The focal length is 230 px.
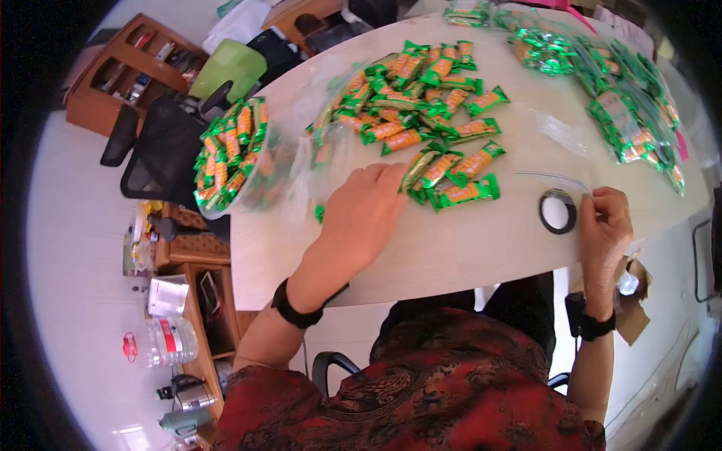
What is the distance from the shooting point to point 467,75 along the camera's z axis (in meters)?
0.287

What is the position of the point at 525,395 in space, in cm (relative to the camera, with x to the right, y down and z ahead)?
(18.1, 19.2, 18.9)

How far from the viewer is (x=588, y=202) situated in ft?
0.621

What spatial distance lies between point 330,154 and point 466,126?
212 millimetres

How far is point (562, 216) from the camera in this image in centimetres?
23.3

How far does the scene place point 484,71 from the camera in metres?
0.279

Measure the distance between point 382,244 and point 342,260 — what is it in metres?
0.043

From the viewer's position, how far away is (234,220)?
1.449 ft

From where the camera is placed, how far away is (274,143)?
1.051 feet

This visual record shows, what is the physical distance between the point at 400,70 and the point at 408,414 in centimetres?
48.1

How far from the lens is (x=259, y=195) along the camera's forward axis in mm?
359

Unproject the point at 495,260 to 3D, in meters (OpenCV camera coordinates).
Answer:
(0.149, 0.027, 0.265)

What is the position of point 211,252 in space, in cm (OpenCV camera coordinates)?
(-85.1, 7.1, 94.9)

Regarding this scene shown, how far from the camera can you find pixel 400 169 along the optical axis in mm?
246

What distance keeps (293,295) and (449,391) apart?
21.1cm

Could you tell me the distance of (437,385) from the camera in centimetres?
22.1
